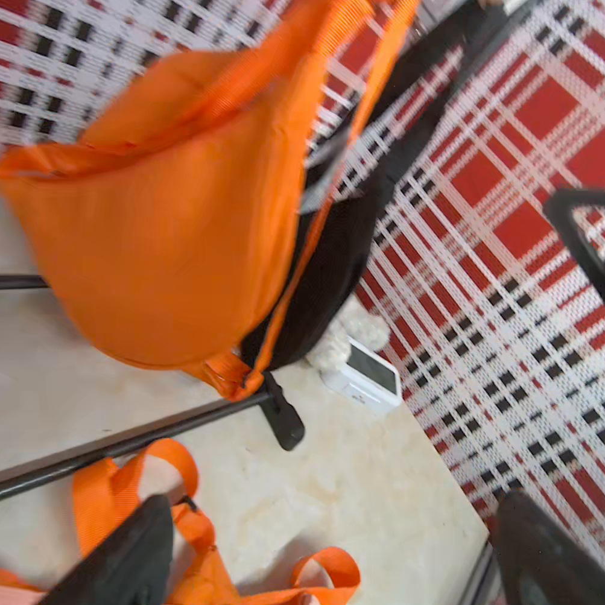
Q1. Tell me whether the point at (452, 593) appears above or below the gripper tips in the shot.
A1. Below

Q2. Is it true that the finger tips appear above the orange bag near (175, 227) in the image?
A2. Nope

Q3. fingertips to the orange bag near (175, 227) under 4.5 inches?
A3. Nope

